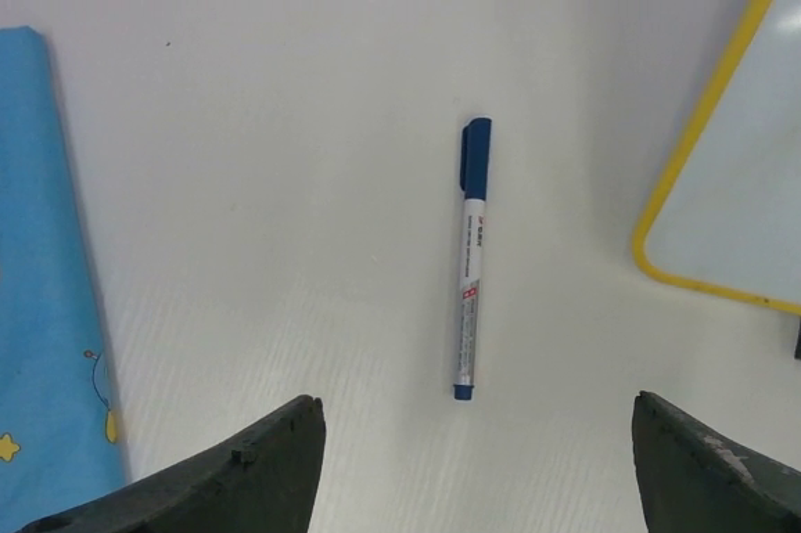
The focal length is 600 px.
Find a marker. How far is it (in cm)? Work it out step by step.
Pixel: (476, 134)
Edges: (458, 399), (477, 117)
Size in the image = sqrt((477 - 458)**2 + (399 - 117)**2) = 283 px
Actual size ~ 14.0 cm
Distance = focal length * actual size / size in the image = 600 * 14.0 / 283 = 29.7 cm
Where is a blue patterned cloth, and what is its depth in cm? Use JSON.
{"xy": [2, 453], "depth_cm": 26.7}
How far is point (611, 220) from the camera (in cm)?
31.2
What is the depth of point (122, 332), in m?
0.286
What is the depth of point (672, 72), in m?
0.319
